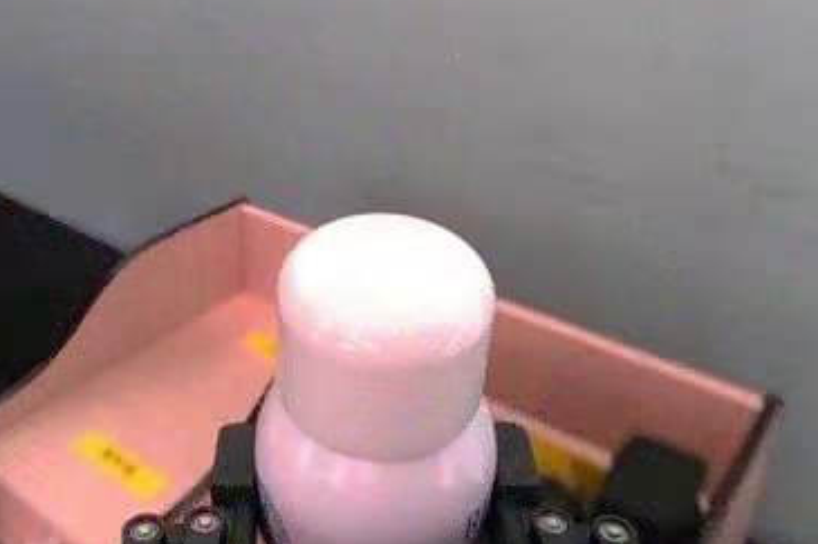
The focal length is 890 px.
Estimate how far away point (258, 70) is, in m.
0.564
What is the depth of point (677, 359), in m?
0.446
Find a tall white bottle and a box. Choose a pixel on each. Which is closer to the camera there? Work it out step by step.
Tall white bottle: pixel (373, 426), depth ≈ 12.7 cm
Box: pixel (104, 437), depth ≈ 38.5 cm
Compare the depths: 12.7 < 38.5
Closer: tall white bottle
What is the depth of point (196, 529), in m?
0.135
